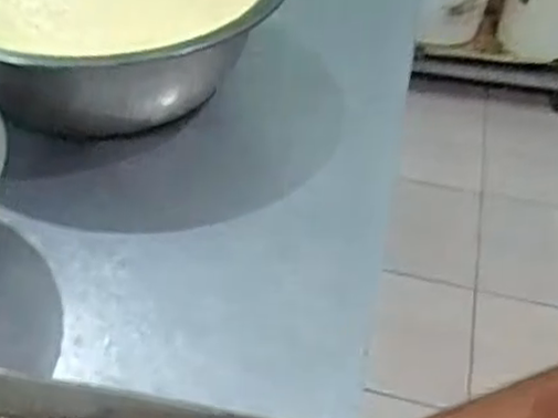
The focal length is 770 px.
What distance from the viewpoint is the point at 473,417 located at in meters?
0.464

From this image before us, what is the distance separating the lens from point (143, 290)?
0.740 m

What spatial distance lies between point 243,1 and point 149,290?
0.458 metres

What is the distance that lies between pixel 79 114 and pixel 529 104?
181.1 centimetres

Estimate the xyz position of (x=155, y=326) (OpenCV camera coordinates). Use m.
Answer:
(-0.115, 0.109, 0.706)

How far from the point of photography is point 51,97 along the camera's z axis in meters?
0.835

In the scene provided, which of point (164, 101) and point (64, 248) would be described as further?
point (164, 101)

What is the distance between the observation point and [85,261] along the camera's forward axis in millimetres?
767

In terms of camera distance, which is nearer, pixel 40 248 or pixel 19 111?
pixel 40 248

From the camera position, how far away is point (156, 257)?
2.527 feet

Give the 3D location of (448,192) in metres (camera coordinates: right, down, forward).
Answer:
(0.419, -0.034, 2.109)

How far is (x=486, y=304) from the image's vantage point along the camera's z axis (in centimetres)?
187.6

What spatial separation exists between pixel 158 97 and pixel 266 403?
41.0 centimetres

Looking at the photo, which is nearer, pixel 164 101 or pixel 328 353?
pixel 328 353

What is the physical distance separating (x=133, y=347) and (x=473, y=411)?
32.3cm

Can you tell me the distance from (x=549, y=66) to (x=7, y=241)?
1963 mm

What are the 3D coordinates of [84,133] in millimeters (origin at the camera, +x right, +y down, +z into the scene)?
(-230, -90, 902)

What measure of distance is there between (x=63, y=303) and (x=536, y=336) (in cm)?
134.3

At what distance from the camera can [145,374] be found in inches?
26.13

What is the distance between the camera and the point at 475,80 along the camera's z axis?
7.807 ft

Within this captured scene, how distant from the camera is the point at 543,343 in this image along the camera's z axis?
180.1cm
